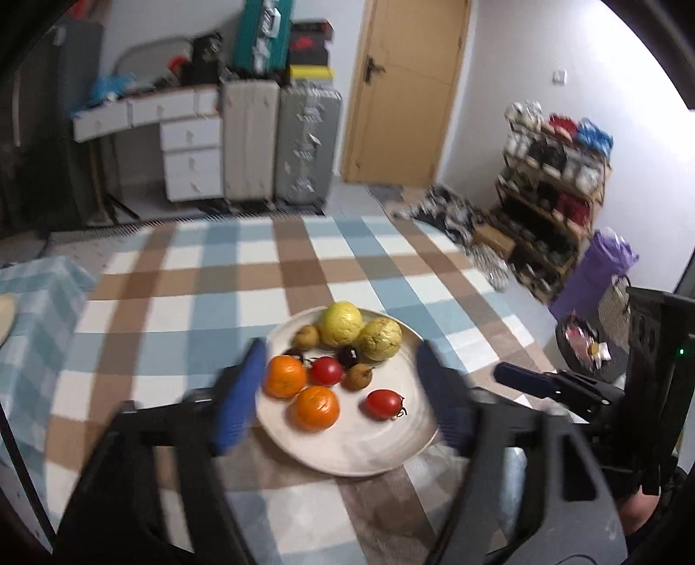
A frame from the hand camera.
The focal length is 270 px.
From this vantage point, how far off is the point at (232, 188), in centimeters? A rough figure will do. 168 cm
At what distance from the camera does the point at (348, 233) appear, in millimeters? 648 mm
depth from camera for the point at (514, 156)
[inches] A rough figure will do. 61 in
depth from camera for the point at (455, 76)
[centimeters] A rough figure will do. 221 cm
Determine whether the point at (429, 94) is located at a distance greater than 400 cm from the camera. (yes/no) No
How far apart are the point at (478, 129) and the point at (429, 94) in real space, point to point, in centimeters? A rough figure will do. 65 cm
